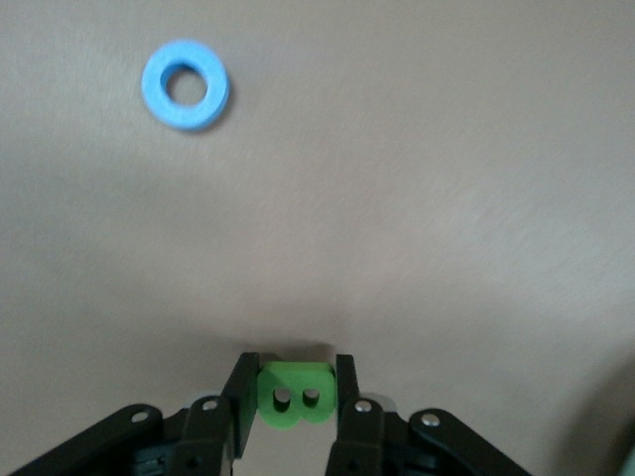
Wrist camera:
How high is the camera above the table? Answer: approx. 0.156 m
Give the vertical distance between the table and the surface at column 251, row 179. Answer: approx. 0.000 m
